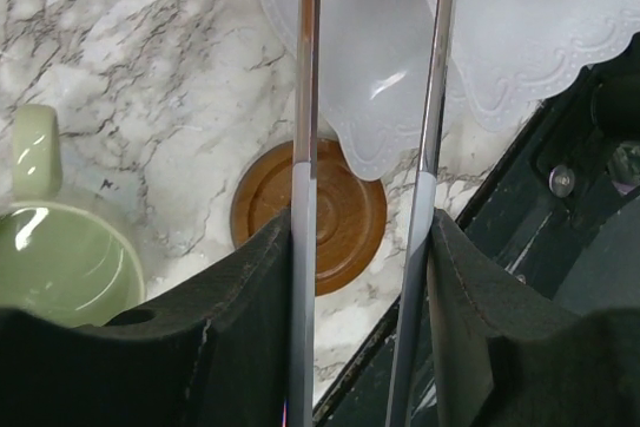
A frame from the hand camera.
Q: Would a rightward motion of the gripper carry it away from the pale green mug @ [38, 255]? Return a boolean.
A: true
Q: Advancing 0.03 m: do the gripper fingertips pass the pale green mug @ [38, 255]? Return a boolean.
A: false
